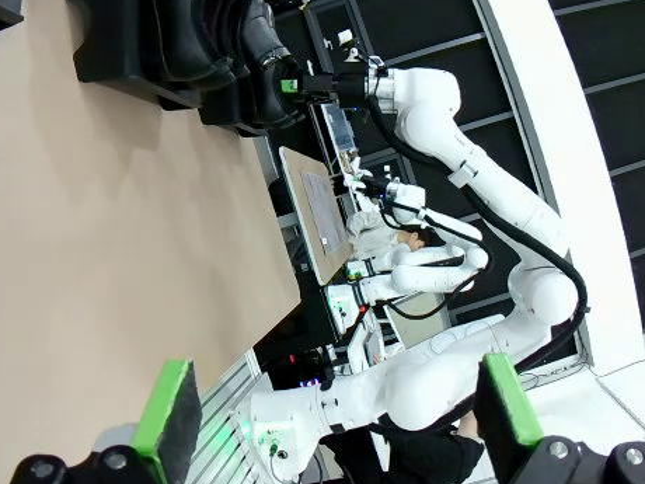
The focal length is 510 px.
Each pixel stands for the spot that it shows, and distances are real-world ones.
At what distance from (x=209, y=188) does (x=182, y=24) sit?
1.165 ft

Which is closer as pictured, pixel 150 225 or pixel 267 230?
pixel 150 225

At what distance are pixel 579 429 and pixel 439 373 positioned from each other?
3.58 metres

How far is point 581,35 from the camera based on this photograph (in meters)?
4.26

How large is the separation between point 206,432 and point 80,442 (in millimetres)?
505

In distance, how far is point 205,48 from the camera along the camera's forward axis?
545 mm

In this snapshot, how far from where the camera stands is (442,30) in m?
4.88

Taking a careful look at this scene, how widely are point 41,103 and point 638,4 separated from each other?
558.2 cm

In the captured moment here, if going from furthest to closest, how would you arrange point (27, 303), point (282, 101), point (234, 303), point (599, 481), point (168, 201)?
1. point (282, 101)
2. point (234, 303)
3. point (168, 201)
4. point (27, 303)
5. point (599, 481)

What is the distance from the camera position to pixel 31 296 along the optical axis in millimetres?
366

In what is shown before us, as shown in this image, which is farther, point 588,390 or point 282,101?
point 588,390

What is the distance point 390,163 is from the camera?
536.8cm

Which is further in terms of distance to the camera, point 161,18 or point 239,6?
point 239,6

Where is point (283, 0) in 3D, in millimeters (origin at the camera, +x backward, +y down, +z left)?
(-5235, -2690, 448)

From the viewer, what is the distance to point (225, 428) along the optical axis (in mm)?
908

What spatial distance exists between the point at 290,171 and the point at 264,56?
1.24 m

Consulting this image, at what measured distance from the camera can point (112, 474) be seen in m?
0.10

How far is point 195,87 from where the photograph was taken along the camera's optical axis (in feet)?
2.05

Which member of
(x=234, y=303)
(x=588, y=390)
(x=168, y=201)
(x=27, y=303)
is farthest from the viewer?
(x=588, y=390)

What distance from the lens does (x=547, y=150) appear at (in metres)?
4.34

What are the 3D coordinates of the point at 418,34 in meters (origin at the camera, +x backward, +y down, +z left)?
(-4.941, -2.167, -0.995)

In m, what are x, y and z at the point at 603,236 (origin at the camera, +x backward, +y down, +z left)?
(-4.265, -0.039, -2.632)

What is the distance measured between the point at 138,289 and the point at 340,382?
0.58 meters
